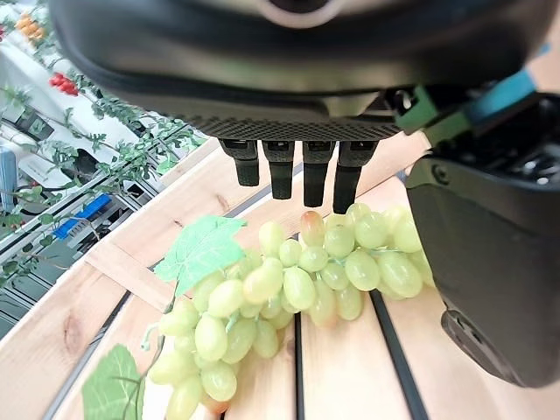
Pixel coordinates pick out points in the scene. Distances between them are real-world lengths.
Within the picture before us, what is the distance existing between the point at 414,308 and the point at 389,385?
0.042 meters

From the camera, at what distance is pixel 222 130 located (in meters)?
0.079

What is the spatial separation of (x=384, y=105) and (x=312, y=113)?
1.7 cm

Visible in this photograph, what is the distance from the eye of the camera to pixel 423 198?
0.069m

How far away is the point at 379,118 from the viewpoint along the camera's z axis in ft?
0.219

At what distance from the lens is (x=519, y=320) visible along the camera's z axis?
0.203 feet

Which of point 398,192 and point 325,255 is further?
point 398,192

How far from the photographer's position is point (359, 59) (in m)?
0.048

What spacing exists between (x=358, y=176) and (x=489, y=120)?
0.087 metres

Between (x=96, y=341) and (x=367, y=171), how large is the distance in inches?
13.07

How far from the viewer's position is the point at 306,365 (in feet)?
0.520

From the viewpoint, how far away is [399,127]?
6.5cm

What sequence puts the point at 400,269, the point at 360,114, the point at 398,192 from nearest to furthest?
the point at 360,114 < the point at 400,269 < the point at 398,192

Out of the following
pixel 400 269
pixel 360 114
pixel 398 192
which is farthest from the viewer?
pixel 398 192

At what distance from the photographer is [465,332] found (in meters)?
0.082

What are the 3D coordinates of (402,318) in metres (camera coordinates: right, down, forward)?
(0.059, 0.055, 0.145)

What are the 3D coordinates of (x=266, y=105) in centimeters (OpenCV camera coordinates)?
(-0.6, -2.6, 6.1)

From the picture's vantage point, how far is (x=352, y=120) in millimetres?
68

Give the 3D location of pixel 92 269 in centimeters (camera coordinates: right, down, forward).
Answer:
(-23.6, 5.9, 30.7)

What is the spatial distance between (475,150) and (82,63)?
3.23 inches

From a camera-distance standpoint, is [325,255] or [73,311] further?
[73,311]

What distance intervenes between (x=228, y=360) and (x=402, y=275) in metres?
0.117

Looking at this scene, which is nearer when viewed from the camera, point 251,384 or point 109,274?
point 251,384
